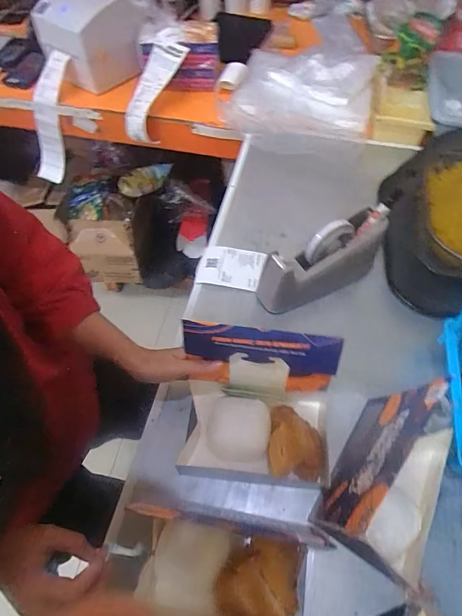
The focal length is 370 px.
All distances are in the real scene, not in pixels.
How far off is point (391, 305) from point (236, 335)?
32.9 centimetres

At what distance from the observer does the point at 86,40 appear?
2.746 feet

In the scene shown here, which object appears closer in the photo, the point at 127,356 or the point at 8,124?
the point at 127,356

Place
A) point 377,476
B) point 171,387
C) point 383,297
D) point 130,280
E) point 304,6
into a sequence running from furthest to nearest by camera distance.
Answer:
1. point 130,280
2. point 304,6
3. point 383,297
4. point 171,387
5. point 377,476

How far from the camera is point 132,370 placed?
45.0 centimetres

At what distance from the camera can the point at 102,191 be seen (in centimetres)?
131.9

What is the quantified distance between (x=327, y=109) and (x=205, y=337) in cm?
71.1

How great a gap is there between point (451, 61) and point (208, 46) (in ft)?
1.747

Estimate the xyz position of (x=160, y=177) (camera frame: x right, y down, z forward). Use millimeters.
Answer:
(-246, -457, 1315)

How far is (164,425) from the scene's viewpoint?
19.68 inches

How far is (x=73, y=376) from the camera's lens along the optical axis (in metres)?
0.569

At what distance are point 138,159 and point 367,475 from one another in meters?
1.430

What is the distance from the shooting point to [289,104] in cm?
87.9

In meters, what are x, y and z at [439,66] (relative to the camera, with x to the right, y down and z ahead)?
(0.456, -0.530, 0.821)

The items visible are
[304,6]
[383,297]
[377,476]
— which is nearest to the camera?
[377,476]

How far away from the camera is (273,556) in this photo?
391 mm

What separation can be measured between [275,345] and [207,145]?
2.124 ft

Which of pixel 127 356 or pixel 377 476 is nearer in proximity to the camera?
pixel 377 476

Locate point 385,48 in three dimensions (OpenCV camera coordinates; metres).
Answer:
(0.369, -0.617, 0.892)

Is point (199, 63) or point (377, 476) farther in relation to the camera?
point (199, 63)

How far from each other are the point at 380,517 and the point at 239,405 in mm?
193

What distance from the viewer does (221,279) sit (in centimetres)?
60.9

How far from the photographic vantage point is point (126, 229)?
1.252 meters
